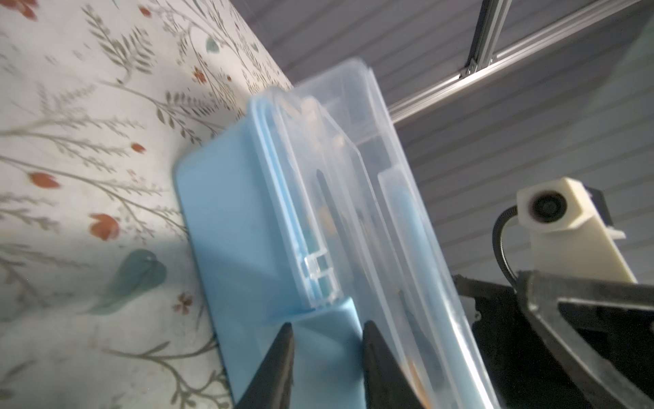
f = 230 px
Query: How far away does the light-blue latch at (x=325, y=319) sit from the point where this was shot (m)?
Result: about 0.095 metres
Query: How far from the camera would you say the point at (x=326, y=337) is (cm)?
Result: about 9.6 centimetres
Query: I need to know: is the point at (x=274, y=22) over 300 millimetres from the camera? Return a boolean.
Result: true
